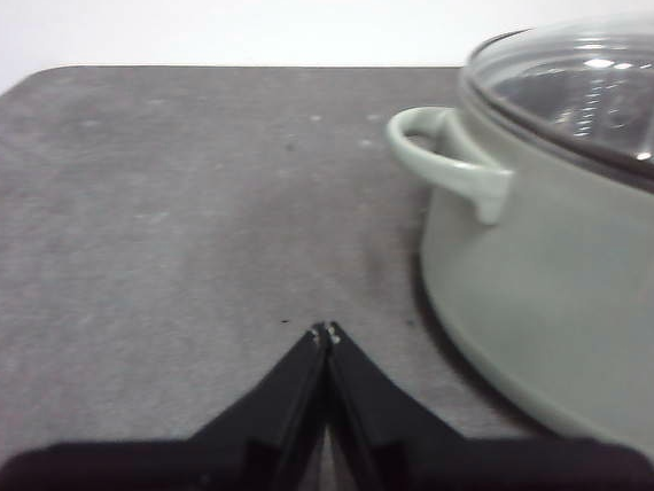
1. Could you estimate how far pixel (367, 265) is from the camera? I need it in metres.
0.36
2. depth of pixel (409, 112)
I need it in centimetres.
25
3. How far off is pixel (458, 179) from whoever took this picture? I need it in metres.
0.21
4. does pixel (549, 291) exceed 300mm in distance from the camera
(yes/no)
no
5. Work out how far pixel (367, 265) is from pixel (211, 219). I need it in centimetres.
13
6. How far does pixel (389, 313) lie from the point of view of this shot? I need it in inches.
12
